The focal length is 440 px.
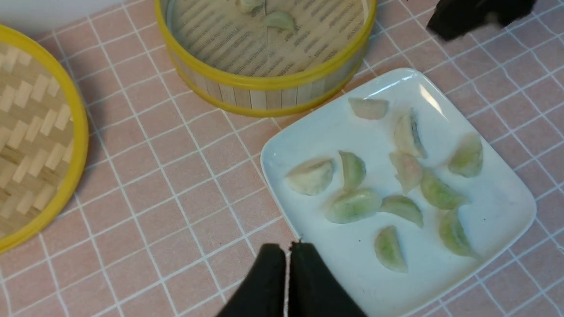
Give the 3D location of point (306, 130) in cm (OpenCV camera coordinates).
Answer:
(2.8, -3.2, 50.7)

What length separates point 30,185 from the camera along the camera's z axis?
0.481 m

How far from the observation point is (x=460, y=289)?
0.446m

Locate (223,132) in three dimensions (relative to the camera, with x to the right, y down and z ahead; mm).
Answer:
(-70, -31, 520)

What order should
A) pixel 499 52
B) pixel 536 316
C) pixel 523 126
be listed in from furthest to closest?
1. pixel 499 52
2. pixel 523 126
3. pixel 536 316

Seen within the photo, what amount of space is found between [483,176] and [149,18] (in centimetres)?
46.3

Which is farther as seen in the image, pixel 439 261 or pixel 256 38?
pixel 256 38

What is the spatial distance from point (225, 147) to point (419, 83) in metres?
0.244

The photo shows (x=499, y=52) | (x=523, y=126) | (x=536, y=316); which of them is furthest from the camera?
(x=499, y=52)

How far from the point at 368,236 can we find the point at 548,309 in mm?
189

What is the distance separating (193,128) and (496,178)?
349 mm

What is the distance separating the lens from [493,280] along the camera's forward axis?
45.1cm

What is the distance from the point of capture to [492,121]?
0.530m

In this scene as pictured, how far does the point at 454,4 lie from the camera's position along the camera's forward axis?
1.047ft

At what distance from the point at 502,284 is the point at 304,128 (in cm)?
26.4

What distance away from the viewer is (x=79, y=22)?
0.586 metres

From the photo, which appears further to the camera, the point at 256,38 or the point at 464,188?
the point at 256,38

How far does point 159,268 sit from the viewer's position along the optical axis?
0.455 m

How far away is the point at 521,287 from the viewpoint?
448 mm

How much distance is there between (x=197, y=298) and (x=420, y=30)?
1.430 feet

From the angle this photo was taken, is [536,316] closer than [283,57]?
Yes

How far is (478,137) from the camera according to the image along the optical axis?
499 millimetres

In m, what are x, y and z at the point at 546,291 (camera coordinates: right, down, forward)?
(0.270, 0.135, 0.447)
